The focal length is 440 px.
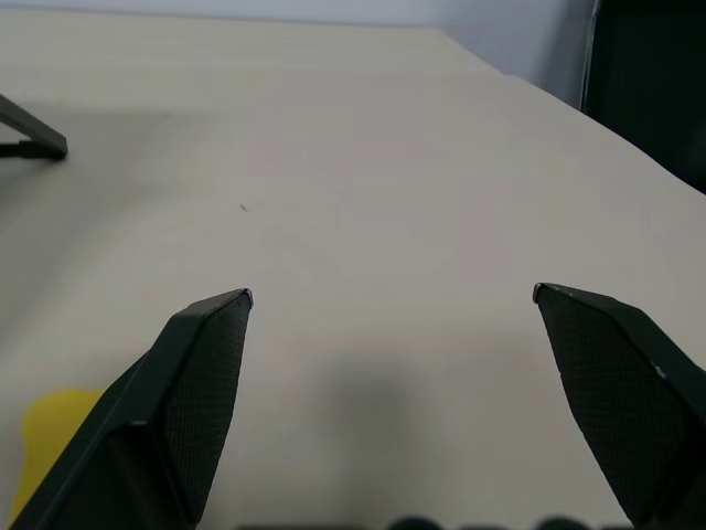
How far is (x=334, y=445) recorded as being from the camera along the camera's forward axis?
13.3 centimetres

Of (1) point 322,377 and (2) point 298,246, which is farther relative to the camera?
(2) point 298,246

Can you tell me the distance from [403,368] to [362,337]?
0.02 meters

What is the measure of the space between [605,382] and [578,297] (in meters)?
0.02

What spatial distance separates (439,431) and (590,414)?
0.216 feet

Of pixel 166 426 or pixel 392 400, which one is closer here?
pixel 166 426

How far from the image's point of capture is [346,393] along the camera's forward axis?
0.477 feet

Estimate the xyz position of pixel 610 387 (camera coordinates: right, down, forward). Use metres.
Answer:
(0.046, 0.021, 0.075)

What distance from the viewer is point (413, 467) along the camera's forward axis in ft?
0.43

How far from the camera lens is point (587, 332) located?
83mm

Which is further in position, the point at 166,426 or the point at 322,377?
the point at 322,377

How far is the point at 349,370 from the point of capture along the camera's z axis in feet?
0.50

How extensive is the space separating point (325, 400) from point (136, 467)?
0.285 ft

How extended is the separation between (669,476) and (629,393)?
0.01 meters

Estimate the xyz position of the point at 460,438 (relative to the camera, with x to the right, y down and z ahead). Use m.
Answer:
(0.036, 0.055, 0.137)

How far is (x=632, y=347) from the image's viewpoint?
0.228 feet

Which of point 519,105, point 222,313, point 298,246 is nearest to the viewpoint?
point 222,313

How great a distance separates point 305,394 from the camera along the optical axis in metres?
0.14

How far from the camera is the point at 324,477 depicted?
0.13 m

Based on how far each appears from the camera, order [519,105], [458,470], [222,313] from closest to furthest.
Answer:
[222,313]
[458,470]
[519,105]

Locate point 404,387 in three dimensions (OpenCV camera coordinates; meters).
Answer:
(0.020, 0.042, 0.150)

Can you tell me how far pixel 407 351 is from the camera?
159 mm
